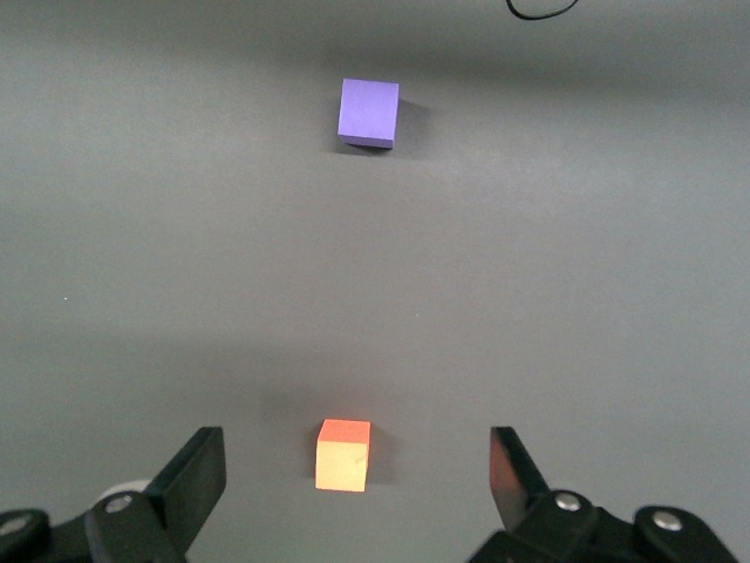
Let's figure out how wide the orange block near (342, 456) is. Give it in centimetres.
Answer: 6.2
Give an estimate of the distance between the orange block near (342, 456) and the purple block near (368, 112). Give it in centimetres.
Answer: 40.0
